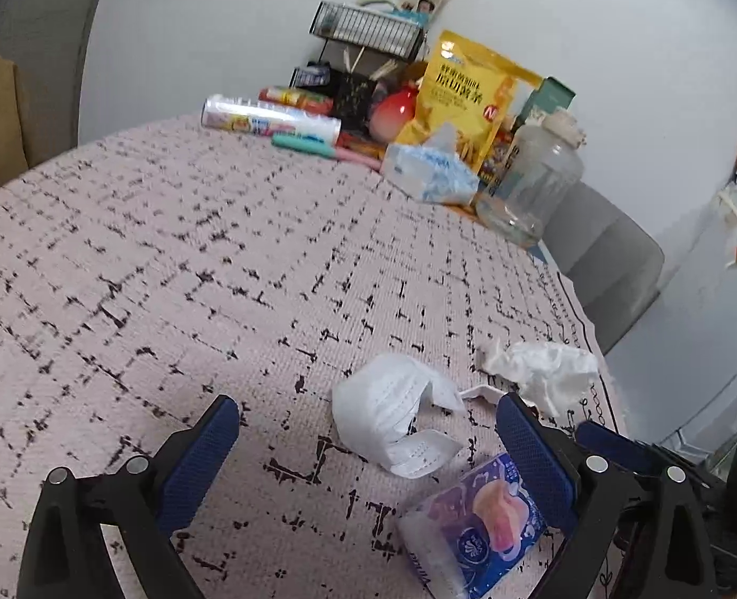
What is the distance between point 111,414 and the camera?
0.103m

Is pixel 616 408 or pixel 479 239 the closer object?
pixel 616 408

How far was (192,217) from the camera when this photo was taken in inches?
8.78

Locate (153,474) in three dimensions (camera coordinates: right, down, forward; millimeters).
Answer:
(-53, 43, 59)

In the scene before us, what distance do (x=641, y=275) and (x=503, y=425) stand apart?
0.703 m

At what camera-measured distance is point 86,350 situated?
0.116 meters

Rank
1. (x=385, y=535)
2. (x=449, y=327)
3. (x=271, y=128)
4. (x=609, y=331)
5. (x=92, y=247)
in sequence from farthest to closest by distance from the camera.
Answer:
(x=609, y=331) > (x=271, y=128) > (x=449, y=327) > (x=92, y=247) > (x=385, y=535)

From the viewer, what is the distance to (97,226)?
6.91 inches

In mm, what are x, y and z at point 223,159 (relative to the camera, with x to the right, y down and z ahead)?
(-161, -158, 316)

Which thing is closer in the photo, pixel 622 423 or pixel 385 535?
pixel 385 535

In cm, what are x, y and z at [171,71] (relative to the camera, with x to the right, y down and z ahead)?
(-69.2, -81.4, 78.6)

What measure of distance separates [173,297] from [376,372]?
4.84 inches

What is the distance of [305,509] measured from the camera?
113 millimetres

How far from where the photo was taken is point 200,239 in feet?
0.685

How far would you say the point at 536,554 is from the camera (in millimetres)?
121

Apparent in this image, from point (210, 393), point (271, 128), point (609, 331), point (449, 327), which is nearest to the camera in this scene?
point (210, 393)

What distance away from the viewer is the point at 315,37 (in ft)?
2.297

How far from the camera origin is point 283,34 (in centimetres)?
69.8

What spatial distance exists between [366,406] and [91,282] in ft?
0.574

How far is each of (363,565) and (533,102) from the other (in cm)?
91.6

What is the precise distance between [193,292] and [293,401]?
89 mm

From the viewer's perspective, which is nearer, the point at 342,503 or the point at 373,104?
the point at 342,503

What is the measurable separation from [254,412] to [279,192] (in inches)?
8.98
